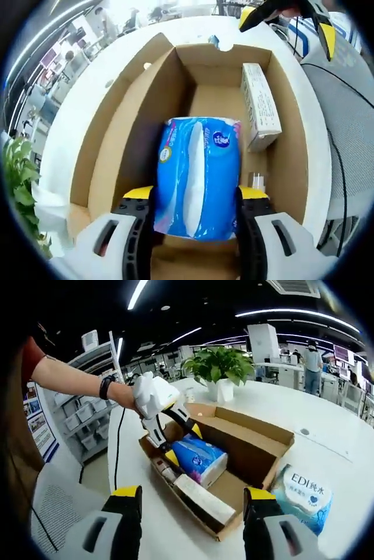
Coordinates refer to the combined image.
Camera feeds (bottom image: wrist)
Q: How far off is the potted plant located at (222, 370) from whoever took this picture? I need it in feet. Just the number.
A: 1.7
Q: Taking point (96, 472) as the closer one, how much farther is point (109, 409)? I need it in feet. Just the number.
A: 0.8
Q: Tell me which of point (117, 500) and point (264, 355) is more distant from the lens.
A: point (264, 355)
